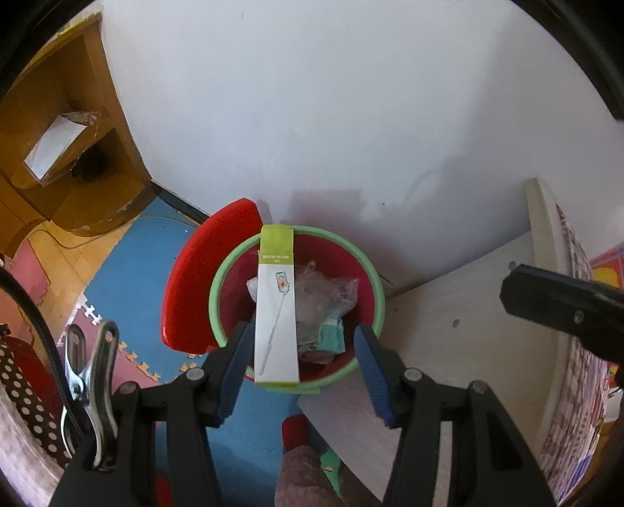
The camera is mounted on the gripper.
Input: Length of the straight line joining the crumpled plastic bag at (324, 293) and the point at (254, 453)?
[A] 67.1 cm
[B] 34.4 cm
Output: A
Input: From the camera's point of view, is the light wooden bed board at (468, 312) or the point at (274, 169) farther away?
[A] the point at (274, 169)
[B] the light wooden bed board at (468, 312)
Output: A
Input: Camera-to-point at (185, 150) range?
[A] 82.2 cm
[B] 47.7 cm
[C] 16.1 cm
[D] 27.7 cm
Output: B
Input: How much farther from the camera is the crumpled plastic bag at (324, 293) than the teal wrapper at (332, 335)?
[A] 5.8 cm
[B] 3.7 cm
Output: A
Input: Relative to the camera, is the point at (121, 314) farther off than the point at (479, 210)?
[A] Yes
[B] No
Output: A
